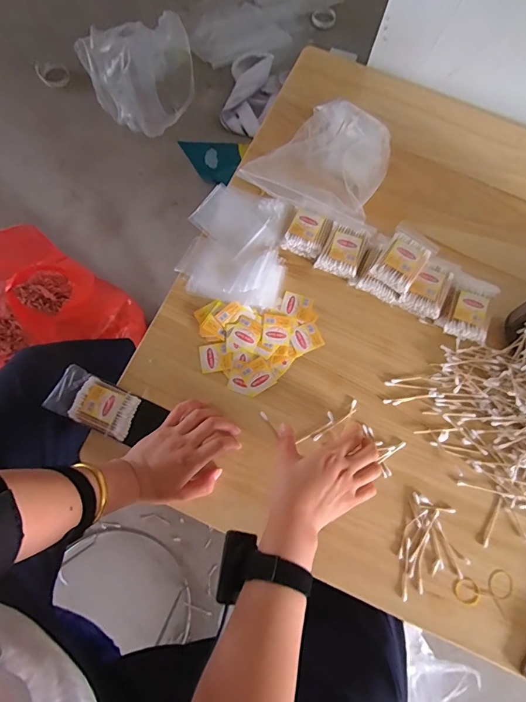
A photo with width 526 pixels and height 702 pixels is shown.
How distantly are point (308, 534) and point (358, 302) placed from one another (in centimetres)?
33.1

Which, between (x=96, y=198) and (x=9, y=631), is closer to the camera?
(x=9, y=631)

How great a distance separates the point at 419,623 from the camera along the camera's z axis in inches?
18.80

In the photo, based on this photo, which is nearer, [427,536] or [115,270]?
[427,536]

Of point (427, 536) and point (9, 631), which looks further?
point (427, 536)

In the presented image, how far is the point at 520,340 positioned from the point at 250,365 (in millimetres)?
377

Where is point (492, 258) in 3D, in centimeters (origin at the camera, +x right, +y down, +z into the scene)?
(36.2, -14.6, 62.4)

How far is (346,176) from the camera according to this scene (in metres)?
0.523

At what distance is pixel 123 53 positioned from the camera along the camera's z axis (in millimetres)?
1040

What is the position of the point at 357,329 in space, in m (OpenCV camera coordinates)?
(0.137, -0.031, 0.575)

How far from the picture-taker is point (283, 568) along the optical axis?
0.369 metres

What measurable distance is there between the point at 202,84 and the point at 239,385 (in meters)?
1.203

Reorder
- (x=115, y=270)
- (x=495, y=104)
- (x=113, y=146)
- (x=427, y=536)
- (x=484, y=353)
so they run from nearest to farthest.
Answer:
(x=427, y=536) < (x=484, y=353) < (x=495, y=104) < (x=115, y=270) < (x=113, y=146)

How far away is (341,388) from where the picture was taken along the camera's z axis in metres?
0.549

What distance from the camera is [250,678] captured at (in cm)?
31.7

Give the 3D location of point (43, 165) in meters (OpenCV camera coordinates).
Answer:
(-0.698, -0.590, 1.262)

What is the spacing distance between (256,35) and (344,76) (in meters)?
0.922

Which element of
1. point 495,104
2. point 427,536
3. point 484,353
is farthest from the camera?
point 495,104

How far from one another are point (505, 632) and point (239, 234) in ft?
2.011

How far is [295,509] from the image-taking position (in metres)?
0.416

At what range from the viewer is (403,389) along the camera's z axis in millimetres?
549

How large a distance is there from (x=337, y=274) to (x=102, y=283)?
59.5 cm

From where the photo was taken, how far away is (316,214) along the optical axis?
578mm
